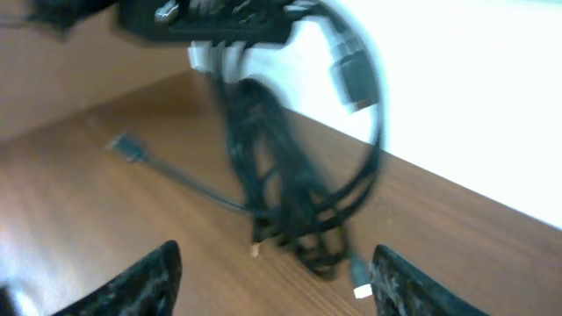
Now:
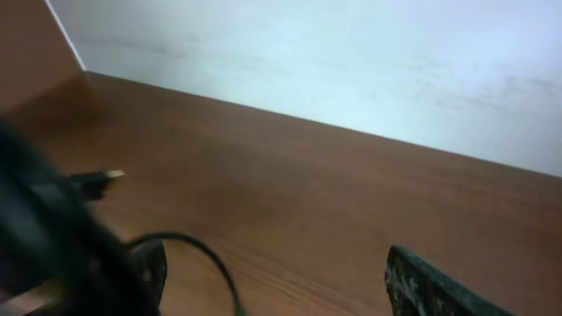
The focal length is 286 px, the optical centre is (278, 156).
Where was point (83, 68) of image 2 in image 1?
[192, 67]
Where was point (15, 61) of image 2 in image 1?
[147, 51]
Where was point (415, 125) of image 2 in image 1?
[519, 187]
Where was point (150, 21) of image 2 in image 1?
hidden
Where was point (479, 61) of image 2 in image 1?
out of view
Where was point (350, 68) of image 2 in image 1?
[454, 111]
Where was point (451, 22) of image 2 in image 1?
out of view
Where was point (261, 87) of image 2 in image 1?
[351, 112]
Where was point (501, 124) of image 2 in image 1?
out of view
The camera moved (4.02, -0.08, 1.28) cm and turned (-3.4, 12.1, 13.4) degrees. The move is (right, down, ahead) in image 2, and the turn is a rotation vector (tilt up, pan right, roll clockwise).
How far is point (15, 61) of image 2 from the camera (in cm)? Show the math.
In image 1: (147, 51)
Lens distortion: small
Without the rotation = (147, 51) rotated by (3.4, -12.1, -13.4) degrees = (33, 61)
Shift in x = 33 - 15 = 18 px
Pixels from centre = 33 - 278 = -245 px
Depth = (focal length * move right - pixels from centre * move ahead) / shift = (286 * 4.02 - (-245) * 1.28) / 18 = (1149.72 - (-313.6)) / 18 = 1463.32 / 18 = 81.3 cm
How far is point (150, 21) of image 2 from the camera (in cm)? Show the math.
In image 1: hidden, so can't triangulate
Depth by eye ≈ 73.7 cm
